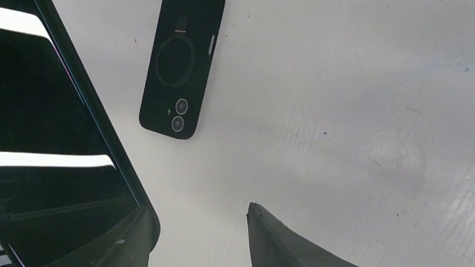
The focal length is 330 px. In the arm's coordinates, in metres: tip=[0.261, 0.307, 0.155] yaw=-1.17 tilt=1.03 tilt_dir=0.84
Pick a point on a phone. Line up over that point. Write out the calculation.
Phone: pixel (191, 10)
Spot straight below the gripper: (308, 193)
Gap right in the picture ≈ -0.109 m
Gap up in the picture ≈ 0.178 m
Picture right, in the arm's axes = (cos(yaw), sin(yaw)) = (cos(-1.17), sin(-1.17)) = (0.390, -0.921)
Picture up, in the arm's axes = (-sin(yaw), cos(yaw)) = (0.921, 0.390)
Move = gap right × picture right + gap up × picture up = -0.109 × (0.390, -0.921) + 0.178 × (0.921, 0.390) = (0.121, 0.170) m
New position = tip + move = (0.261, 0.307) + (0.121, 0.170) = (0.382, 0.477) m
Distance to move = √(0.121² + 0.170²) = 0.209 m
Lined up before moving (within 0.02 m)? 0.209 ≥ 0.02, so no
